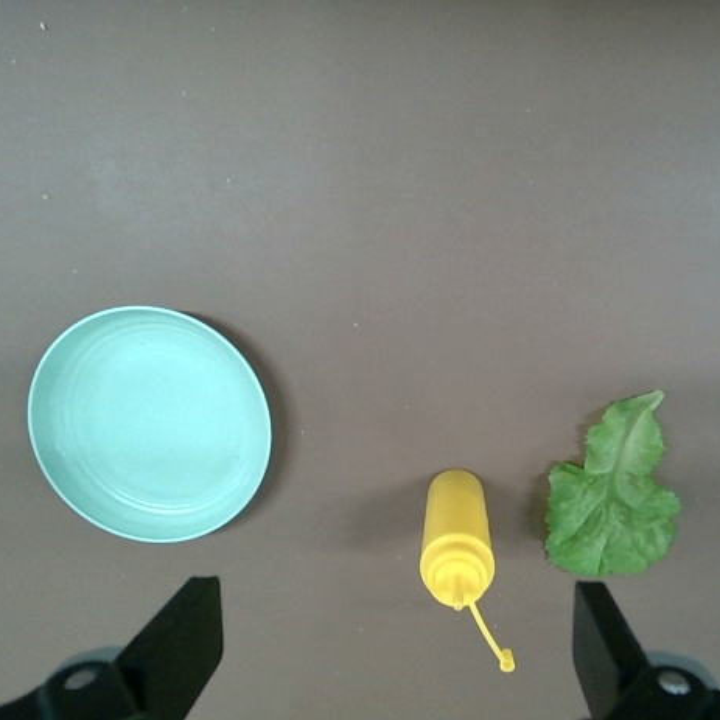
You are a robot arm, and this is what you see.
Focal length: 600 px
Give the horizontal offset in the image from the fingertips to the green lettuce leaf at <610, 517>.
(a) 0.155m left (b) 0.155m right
b
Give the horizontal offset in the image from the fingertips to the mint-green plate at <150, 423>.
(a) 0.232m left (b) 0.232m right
a
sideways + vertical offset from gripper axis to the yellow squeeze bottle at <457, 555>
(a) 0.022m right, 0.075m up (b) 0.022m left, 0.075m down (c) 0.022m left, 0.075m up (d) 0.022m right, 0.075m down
d
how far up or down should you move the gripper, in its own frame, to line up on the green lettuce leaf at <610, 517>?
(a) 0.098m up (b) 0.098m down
b
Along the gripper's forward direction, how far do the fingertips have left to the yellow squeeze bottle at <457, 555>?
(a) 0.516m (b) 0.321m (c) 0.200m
c
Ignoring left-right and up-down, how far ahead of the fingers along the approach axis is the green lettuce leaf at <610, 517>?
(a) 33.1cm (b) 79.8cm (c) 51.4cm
a
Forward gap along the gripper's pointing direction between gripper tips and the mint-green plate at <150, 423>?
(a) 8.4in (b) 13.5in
b
